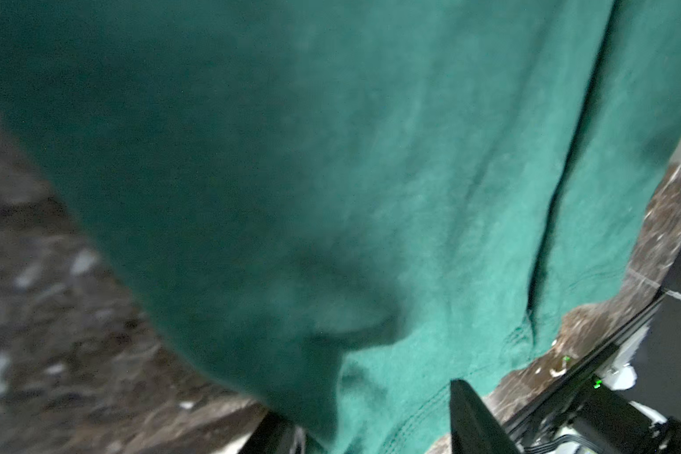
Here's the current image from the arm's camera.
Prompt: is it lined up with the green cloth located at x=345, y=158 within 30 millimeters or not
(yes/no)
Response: No

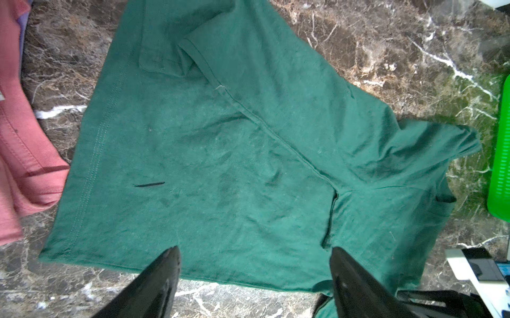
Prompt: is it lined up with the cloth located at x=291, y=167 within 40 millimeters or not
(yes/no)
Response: No

